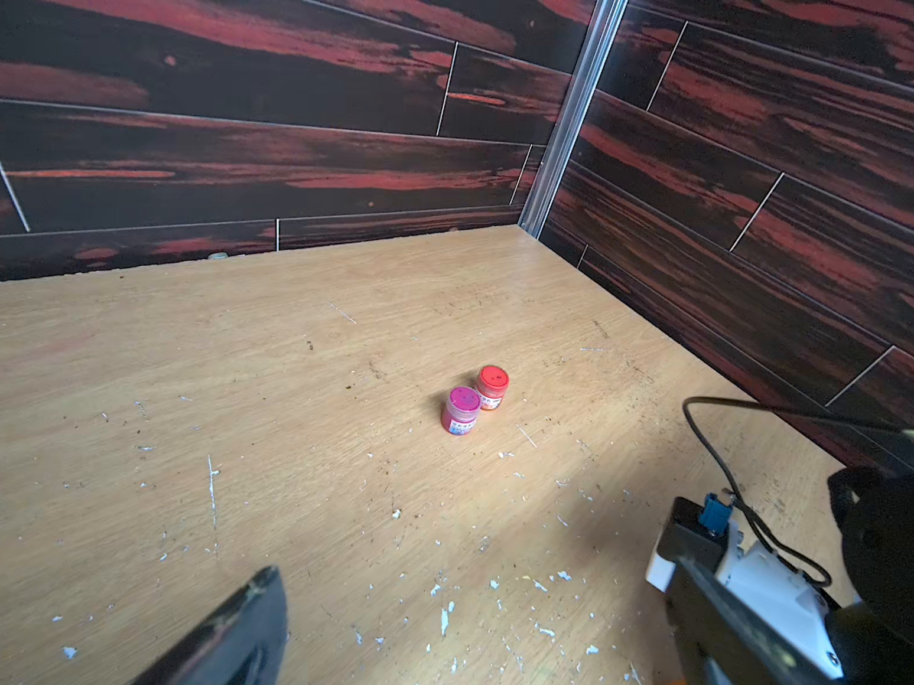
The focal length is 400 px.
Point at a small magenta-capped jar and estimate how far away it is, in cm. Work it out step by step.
Location: (461, 407)
Edges: (452, 433), (468, 387)
Span in the image = sqrt((468 - 452)^2 + (433 - 387)^2) = 49 px
Actual span ≈ 4.4 cm
Depth = focal length * actual span / span in the image = 400 * 4.4 / 49 = 35.9 cm
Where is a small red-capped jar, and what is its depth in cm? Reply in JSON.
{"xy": [492, 382], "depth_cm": 40.7}
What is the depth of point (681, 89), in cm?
59.5
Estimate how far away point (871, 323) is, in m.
0.51
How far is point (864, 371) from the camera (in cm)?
52.3
